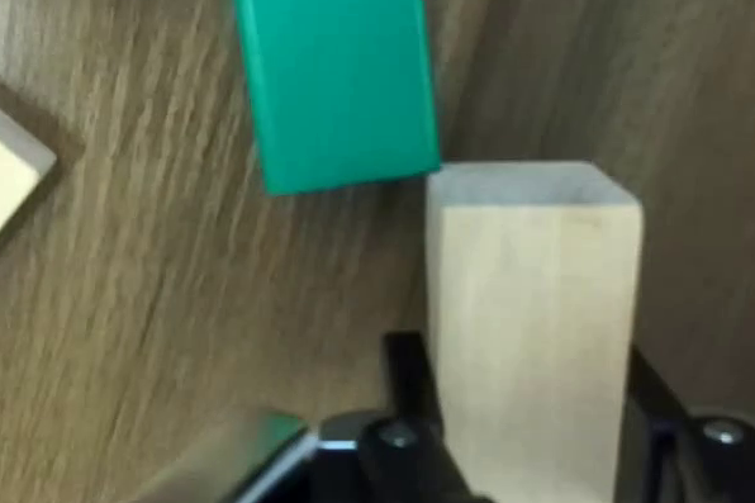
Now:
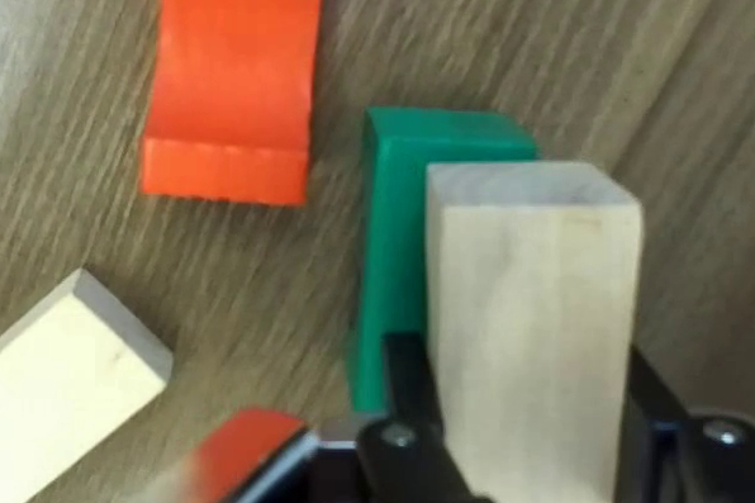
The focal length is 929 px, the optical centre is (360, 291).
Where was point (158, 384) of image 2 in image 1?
[32, 176]
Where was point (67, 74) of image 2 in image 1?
out of view
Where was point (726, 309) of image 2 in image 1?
[713, 14]
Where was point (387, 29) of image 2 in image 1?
out of view
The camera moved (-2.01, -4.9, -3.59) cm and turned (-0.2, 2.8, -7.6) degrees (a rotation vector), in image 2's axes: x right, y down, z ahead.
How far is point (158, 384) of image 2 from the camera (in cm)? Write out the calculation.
In image 1: (32, 176)
Lens distortion: small
With the camera's turn undone = (32, 176) rotated by (0.2, -2.8, 7.6) degrees = (-1, 124)
Parallax in y = 124 − 384 = -260 px
Pixels from centre = 124 − 291 = -167 px
Depth = (focal length × move down − pixels from centre × move ahead) ÷ parallax = (929 × (-4.9) − (-167) × (-3.59)) ÷ (-260) = (-4552.1 − 599.53) ÷ (-260) = -5151.63 ÷ (-260) = 19.8 cm
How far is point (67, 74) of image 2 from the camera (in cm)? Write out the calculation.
In image 1: out of view, so can't triangulate
Estimated depth ≈ 18.6 cm
